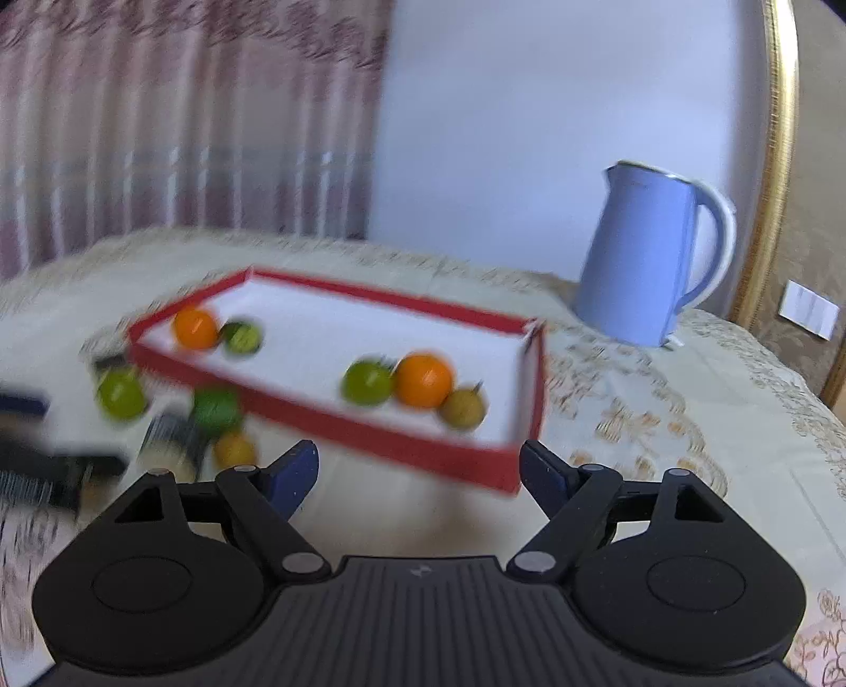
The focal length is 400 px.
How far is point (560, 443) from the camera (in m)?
0.26
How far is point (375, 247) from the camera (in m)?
0.66
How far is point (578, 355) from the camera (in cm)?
38.8
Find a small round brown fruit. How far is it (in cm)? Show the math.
Location: (462, 411)
Opposite edges: (440, 415), (486, 403)
Apparent span = sqrt((486 - 440)**2 + (415 - 403)**2) = 48 px
Real span ~ 3.0 cm
Depth = focal length * real span / apparent span = 400 * 3.0 / 48 = 25.0 cm
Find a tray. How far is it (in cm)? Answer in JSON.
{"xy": [318, 325], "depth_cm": 35.8}
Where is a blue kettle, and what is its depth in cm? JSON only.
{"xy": [633, 296], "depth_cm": 42.8}
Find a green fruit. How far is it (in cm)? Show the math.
Location: (368, 380)
Opposite edges: (341, 382), (393, 382)
Apparent span = 393 - 341 = 52 px
Real span ~ 3.4 cm
Depth = focal length * real span / apparent span = 400 * 3.4 / 52 = 26.2 cm
